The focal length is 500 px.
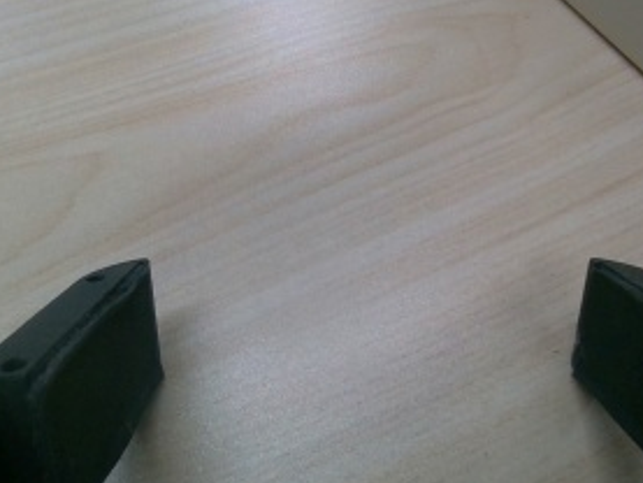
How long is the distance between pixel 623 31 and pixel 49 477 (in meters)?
0.211

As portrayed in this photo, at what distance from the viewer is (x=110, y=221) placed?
14.6 centimetres

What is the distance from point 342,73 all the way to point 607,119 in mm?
90

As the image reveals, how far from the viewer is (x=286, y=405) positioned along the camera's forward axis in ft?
0.391

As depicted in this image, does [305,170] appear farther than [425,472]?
Yes

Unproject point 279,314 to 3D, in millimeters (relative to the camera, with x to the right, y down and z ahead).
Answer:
(-11, 19, 131)

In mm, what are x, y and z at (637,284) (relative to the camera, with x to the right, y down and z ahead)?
(52, 7, 83)

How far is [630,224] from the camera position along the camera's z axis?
147 mm

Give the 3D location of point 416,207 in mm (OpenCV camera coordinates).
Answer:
(28, -10, 148)

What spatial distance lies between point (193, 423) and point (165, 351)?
0.066 ft

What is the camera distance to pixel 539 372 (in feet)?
0.406

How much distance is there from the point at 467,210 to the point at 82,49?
149 millimetres

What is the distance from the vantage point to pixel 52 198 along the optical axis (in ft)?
0.493

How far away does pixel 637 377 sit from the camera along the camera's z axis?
3.25 inches

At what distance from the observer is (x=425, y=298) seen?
134 mm

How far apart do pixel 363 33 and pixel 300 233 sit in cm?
9.0

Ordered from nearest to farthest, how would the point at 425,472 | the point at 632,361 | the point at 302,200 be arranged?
the point at 632,361 → the point at 425,472 → the point at 302,200

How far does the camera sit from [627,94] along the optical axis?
174mm

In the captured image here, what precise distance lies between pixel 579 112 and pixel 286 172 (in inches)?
3.96

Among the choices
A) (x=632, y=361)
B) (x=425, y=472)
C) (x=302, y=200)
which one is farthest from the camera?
(x=302, y=200)

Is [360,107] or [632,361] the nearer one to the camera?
[632,361]

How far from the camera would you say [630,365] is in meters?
0.084

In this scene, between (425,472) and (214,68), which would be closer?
(425,472)
